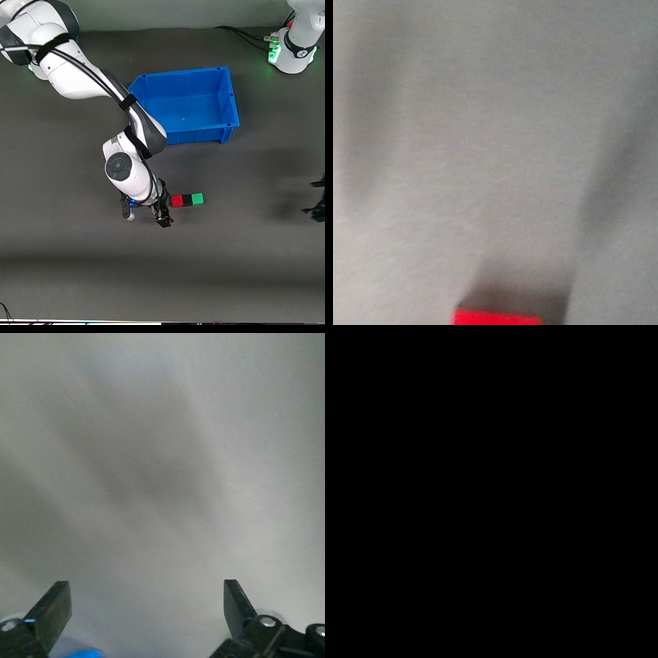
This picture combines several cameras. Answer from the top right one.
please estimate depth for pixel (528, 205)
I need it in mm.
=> 199 mm
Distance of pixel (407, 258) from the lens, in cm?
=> 20.5 cm
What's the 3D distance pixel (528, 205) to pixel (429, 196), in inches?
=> 1.4 in
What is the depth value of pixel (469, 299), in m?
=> 0.210 m
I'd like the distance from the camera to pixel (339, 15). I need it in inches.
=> 7.0 in
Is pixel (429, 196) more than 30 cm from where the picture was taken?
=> No
